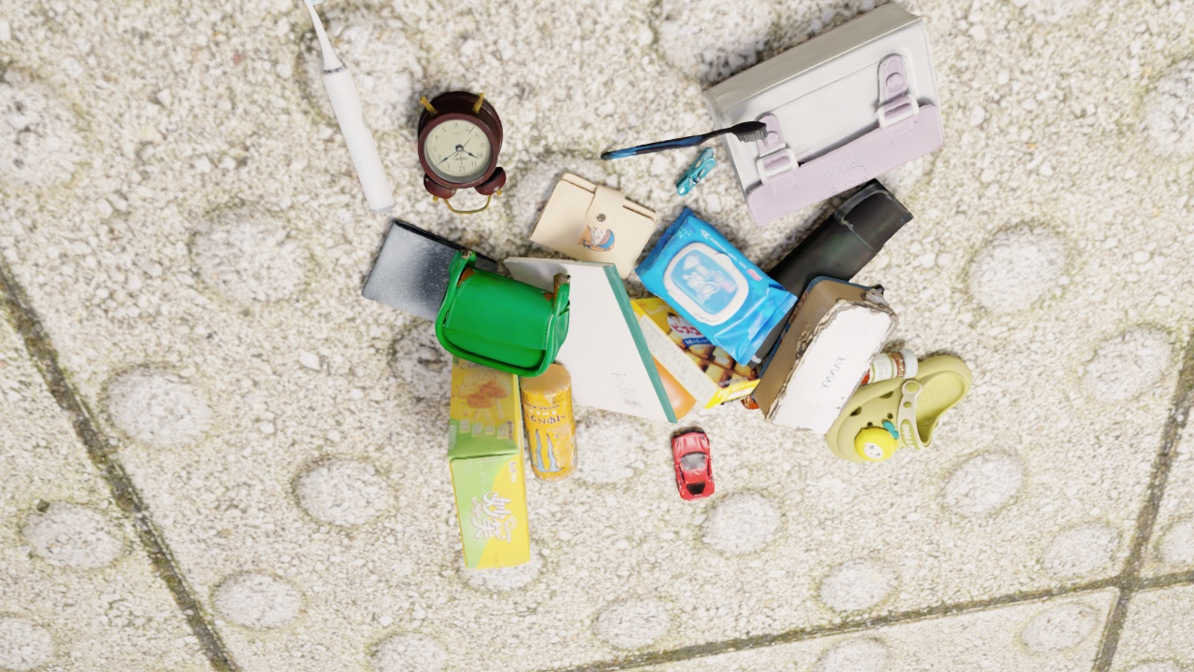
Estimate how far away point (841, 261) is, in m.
0.877
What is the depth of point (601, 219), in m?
0.877
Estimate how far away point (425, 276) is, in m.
0.901
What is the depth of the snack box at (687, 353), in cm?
89.9
